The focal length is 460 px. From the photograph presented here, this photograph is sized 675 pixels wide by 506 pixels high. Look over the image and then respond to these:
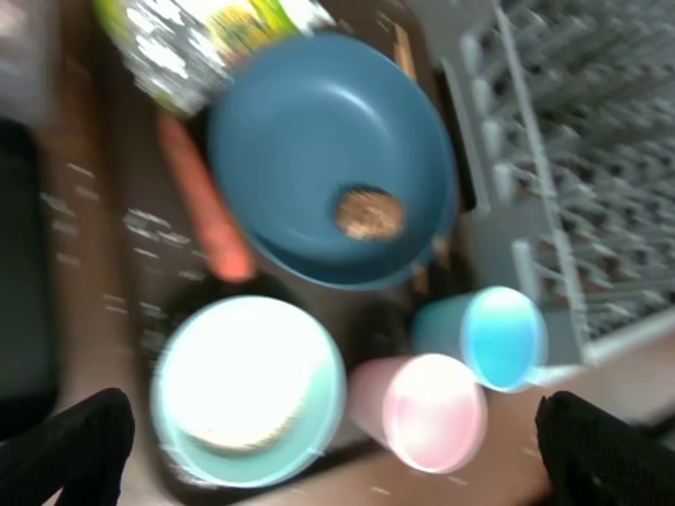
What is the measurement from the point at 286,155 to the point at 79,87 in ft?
0.516

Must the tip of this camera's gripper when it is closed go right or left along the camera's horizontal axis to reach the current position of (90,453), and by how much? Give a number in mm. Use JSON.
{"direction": "left", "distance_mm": 42}

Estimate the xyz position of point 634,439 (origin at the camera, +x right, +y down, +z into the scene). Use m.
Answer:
(0.046, 0.029, 0.070)

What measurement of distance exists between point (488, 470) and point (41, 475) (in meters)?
0.434

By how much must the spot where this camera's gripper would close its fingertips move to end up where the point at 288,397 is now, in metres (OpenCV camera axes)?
(-0.035, 0.072, 0.241)

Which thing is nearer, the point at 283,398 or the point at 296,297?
the point at 283,398

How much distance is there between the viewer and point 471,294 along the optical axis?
1.159 ft

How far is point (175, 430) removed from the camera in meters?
0.283

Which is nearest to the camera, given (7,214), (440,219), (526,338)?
(7,214)

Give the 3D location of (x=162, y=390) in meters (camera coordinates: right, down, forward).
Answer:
(-0.105, 0.082, 0.273)

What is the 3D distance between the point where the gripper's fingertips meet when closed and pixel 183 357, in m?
0.223

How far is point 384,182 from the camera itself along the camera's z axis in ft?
1.364

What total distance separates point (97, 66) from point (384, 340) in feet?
1.014

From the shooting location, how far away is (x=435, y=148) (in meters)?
0.398

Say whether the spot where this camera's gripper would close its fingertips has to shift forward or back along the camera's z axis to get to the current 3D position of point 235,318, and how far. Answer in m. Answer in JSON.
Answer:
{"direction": "forward", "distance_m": 0.212}

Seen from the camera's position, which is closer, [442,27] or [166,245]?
[166,245]

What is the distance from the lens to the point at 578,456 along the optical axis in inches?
3.23

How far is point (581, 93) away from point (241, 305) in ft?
1.555

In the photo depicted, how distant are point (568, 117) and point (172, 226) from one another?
450 millimetres

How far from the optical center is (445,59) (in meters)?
0.432

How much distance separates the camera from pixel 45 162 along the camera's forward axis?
1.015 ft

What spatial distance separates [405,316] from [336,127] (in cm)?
17.9

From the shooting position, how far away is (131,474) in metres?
0.302

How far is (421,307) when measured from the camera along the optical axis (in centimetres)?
41.5

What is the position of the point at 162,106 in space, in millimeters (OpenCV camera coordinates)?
(-133, -112, 347)

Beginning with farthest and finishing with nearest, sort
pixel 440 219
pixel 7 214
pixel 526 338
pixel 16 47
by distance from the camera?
pixel 440 219, pixel 526 338, pixel 7 214, pixel 16 47

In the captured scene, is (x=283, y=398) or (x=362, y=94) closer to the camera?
(x=283, y=398)
